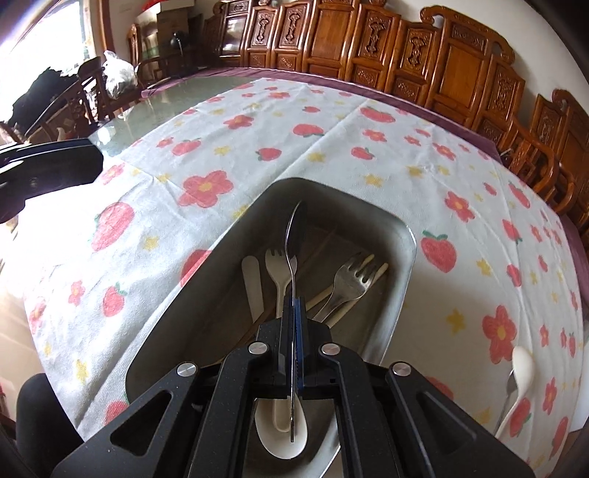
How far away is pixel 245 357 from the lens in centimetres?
7.3

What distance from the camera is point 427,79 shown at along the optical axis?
72.4cm

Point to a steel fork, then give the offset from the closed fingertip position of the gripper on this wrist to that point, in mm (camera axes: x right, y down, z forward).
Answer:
(346, 283), offset (39, -10, 38)

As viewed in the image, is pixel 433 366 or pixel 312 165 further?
pixel 312 165

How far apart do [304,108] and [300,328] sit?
1.443 ft

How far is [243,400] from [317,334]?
0.152 ft

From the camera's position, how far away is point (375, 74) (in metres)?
0.849

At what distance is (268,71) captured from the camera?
1002 mm

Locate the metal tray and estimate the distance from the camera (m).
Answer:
(399, 265), 0.166 m

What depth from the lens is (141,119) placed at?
416 mm

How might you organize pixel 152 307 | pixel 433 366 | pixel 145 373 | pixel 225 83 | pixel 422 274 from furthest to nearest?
pixel 225 83
pixel 422 274
pixel 152 307
pixel 433 366
pixel 145 373

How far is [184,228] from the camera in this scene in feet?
0.719

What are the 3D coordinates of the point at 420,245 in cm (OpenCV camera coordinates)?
(13.6, -0.3, 21.5)

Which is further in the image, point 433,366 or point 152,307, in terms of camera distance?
point 152,307

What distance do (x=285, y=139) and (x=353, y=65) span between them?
101.7 cm

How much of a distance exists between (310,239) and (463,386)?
20.7cm

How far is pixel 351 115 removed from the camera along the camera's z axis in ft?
1.274

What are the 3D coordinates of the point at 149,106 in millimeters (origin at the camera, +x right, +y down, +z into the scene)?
(-432, -427, 480)

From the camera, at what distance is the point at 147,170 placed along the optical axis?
0.281 meters
